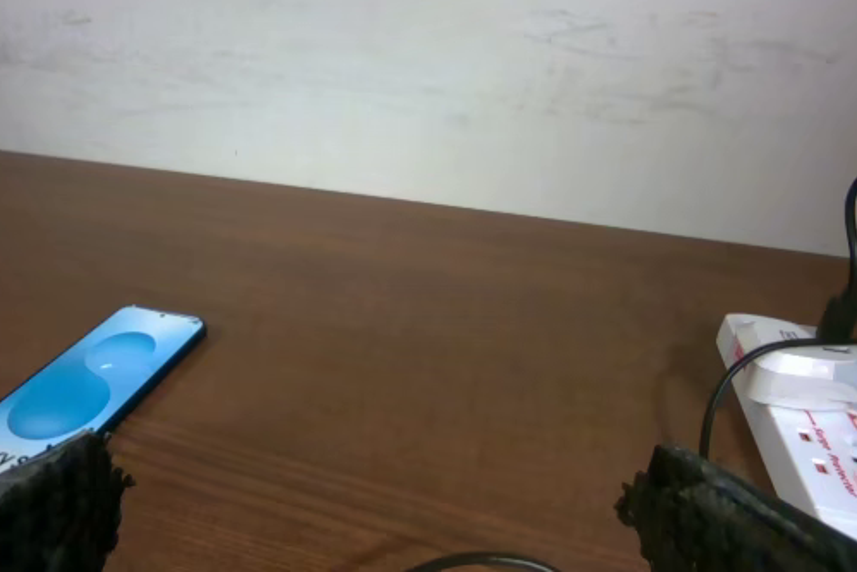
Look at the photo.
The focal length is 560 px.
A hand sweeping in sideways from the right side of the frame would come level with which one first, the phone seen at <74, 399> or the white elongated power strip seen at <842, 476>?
The white elongated power strip.
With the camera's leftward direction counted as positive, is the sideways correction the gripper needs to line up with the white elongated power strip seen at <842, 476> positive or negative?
Negative.
